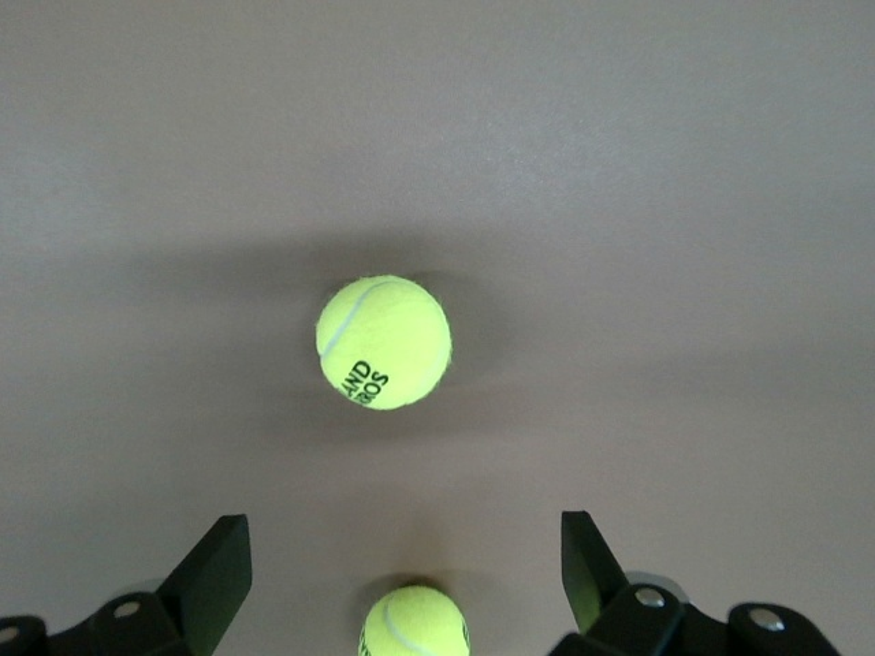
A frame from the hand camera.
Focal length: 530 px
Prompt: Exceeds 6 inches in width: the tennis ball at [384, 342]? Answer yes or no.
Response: no

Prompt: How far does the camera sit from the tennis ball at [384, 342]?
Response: around 249 millimeters

